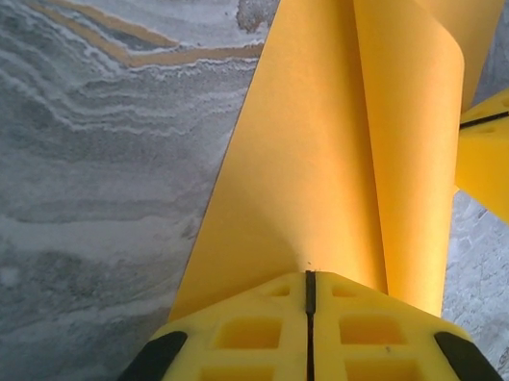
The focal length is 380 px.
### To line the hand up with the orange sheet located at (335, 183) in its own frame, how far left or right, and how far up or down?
Go 0.01 meters to the right and 0.02 meters up.

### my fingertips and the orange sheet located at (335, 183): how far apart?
My estimate: 0.03 meters.

